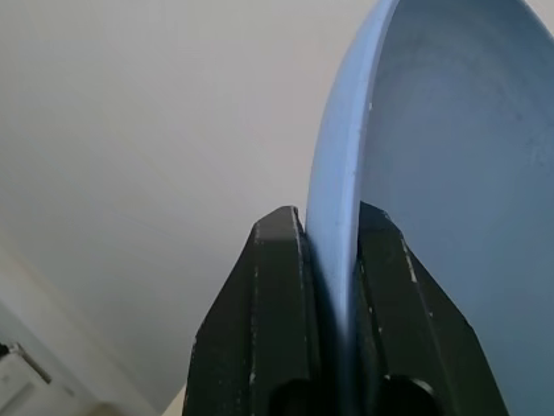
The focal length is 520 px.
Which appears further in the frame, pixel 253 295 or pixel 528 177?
pixel 528 177

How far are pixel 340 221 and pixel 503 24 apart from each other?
12.5cm

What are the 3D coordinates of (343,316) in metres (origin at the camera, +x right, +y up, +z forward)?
(0.009, -0.014, 0.069)

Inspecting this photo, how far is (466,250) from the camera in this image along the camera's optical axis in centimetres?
15.4

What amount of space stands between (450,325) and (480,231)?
0.343 ft

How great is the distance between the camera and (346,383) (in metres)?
0.07

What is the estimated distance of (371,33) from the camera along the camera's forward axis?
9.0cm

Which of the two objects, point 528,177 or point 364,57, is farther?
point 528,177

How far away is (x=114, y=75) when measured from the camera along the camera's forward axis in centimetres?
81.8

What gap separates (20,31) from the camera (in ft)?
2.84

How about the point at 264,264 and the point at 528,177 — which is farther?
the point at 528,177

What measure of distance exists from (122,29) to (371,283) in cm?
78.6

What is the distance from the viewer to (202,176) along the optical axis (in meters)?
0.86

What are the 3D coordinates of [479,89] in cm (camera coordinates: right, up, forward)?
(6.4, 3.7, 16.3)

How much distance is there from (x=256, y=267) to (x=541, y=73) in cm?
15.6

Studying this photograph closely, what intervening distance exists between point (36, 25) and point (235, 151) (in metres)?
0.40

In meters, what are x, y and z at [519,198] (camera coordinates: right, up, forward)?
(0.082, 0.003, 0.178)

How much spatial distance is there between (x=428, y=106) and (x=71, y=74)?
841mm

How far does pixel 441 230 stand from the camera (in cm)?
14.5

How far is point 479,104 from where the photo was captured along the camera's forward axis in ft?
0.54

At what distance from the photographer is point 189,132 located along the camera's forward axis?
32.12 inches
